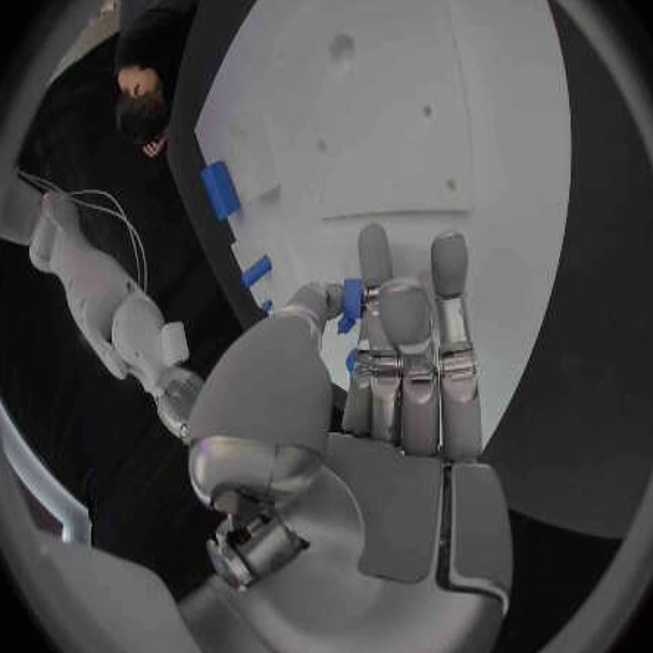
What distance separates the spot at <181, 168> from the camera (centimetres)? 36.0 cm
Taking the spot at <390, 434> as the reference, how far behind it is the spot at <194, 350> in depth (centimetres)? 65.3 cm
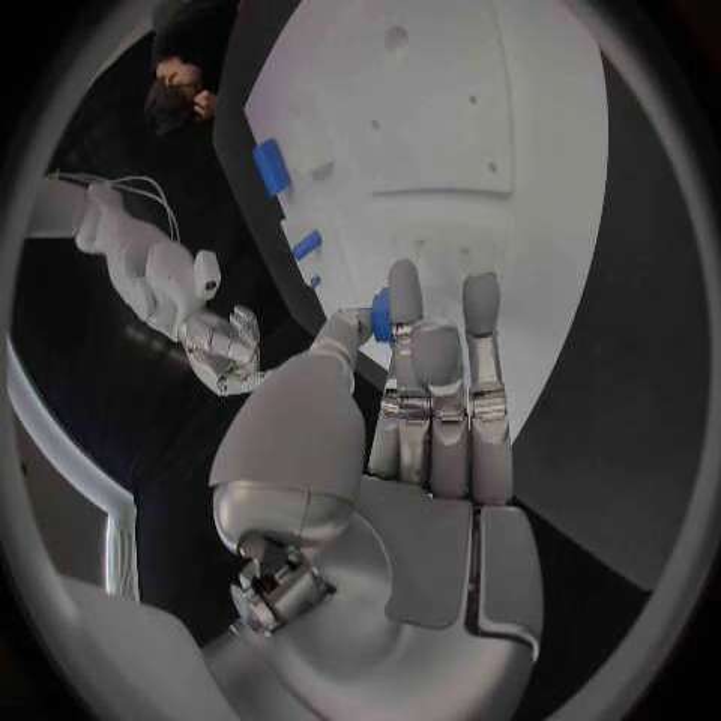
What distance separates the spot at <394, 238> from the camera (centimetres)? 16.4 cm
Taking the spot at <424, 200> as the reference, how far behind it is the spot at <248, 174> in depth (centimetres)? 20.2 cm
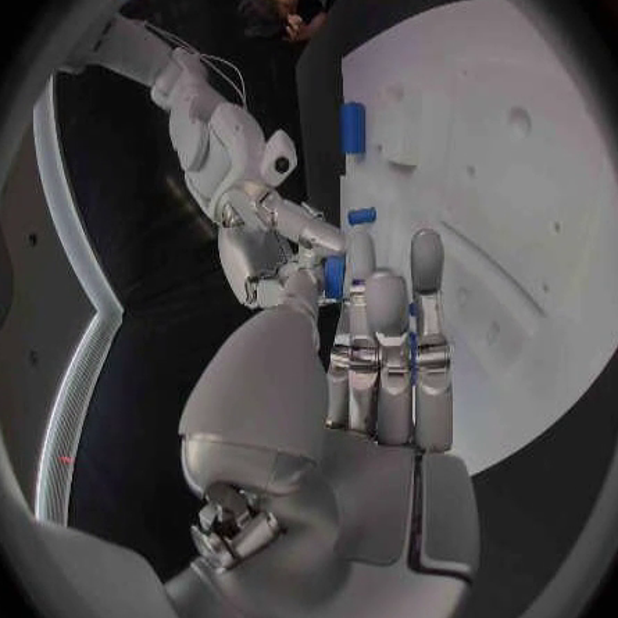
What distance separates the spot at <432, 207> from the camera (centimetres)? 14.8 cm
